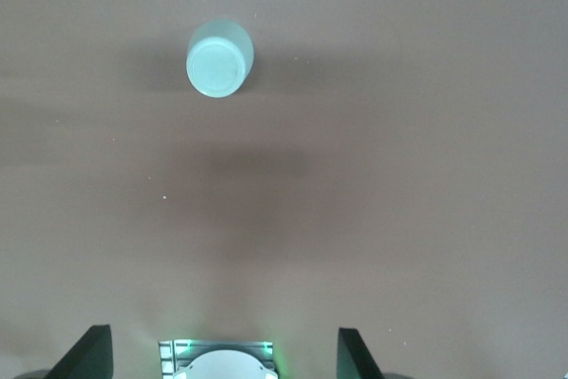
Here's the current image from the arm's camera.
- How far laterally do the gripper fingers have to travel to be aligned with the light blue tumbler?
- 2.0 cm left
- Does the hand have to go higher or lower in its camera image to point at the light blue tumbler?
- Up
- how far do I still have to push forward to be even with the light blue tumbler
- Approx. 21.5 cm
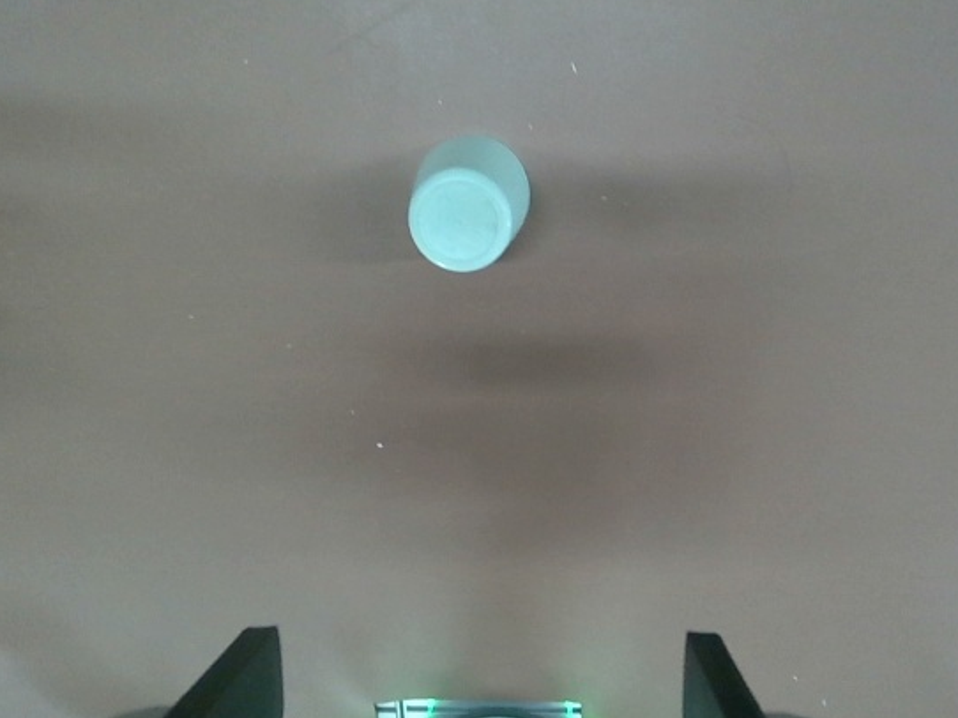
- How far laterally do the gripper fingers have to travel to be aligned with the light blue cup?
- 2.2 cm left
- Does the hand have to go higher or lower in its camera image to point at the light blue cup?
- Up
- how far do I still have to push forward to be even with the light blue cup
- Approx. 22.0 cm
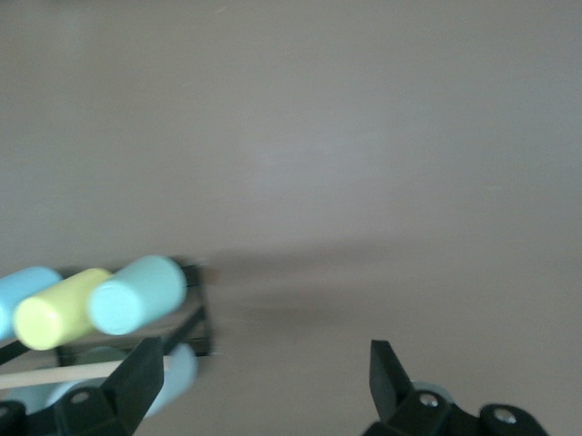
- How far laterally do the gripper fingers have to travel to be aligned with the yellow cup?
- 22.9 cm left
- how far do I still have to push forward to be even with the yellow cup
- Approx. 18.0 cm
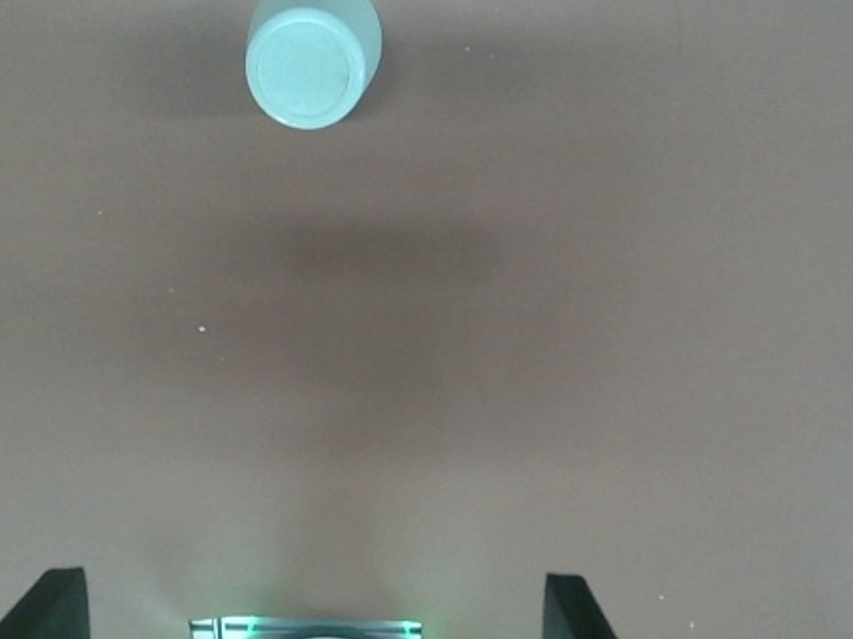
- How far laterally do the gripper fingers have to travel to be aligned with the light blue cup?
- 1.5 cm left
- how far do I still have to push forward to be even with the light blue cup
- Approx. 21.2 cm
